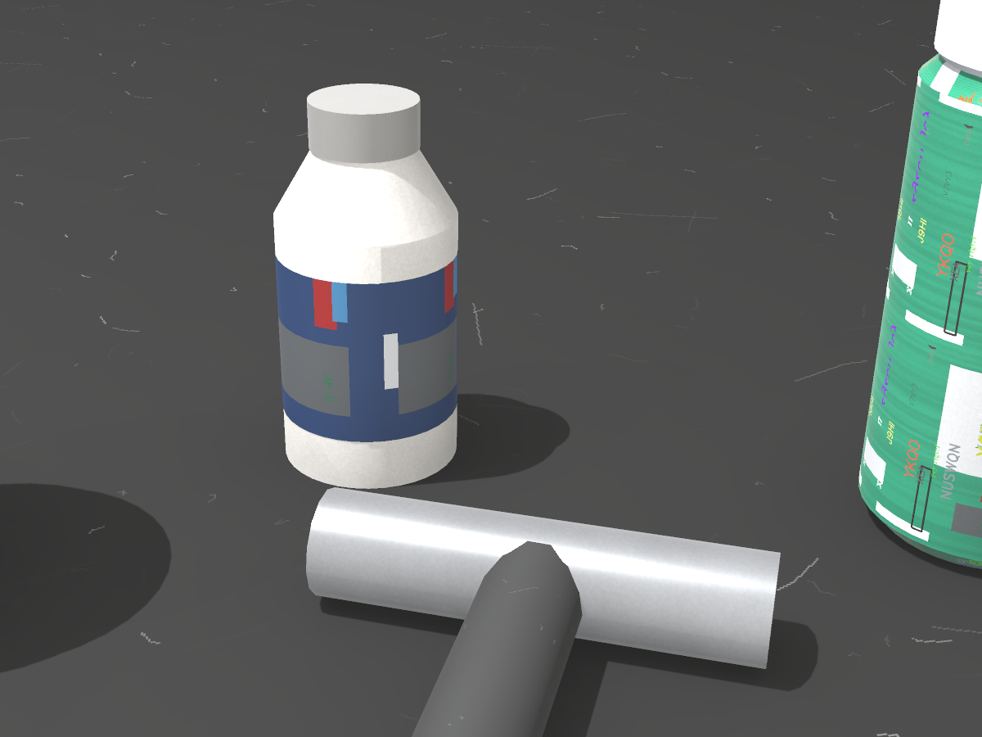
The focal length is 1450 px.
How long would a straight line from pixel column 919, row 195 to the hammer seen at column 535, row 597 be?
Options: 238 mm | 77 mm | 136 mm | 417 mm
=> 136 mm
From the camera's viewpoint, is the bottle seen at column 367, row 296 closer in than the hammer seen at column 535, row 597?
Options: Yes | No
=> No
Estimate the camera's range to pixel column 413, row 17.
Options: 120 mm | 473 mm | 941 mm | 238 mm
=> 941 mm
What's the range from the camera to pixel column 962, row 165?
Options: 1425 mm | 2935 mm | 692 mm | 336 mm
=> 336 mm
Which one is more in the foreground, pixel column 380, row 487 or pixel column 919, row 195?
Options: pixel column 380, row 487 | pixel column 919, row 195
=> pixel column 919, row 195
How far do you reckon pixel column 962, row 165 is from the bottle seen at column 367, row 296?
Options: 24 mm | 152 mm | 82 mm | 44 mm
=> 152 mm
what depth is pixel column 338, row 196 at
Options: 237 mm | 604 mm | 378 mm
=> 378 mm
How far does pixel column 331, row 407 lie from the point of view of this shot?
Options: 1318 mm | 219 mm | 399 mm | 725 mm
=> 399 mm
